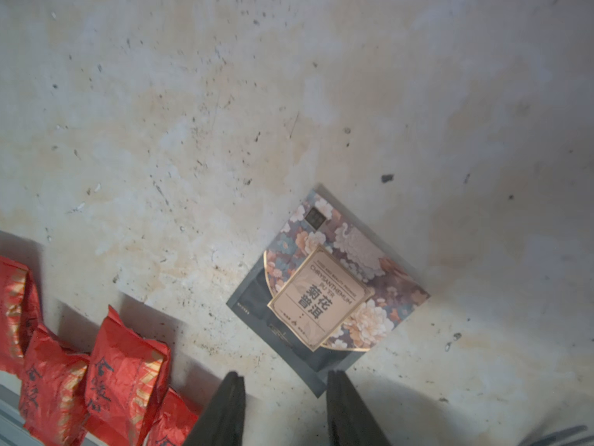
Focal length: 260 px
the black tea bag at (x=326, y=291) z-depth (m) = 0.149
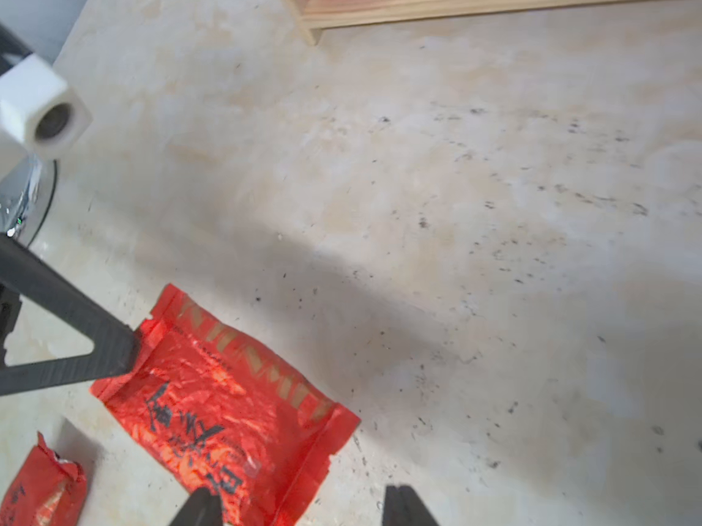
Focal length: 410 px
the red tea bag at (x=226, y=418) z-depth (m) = 0.140
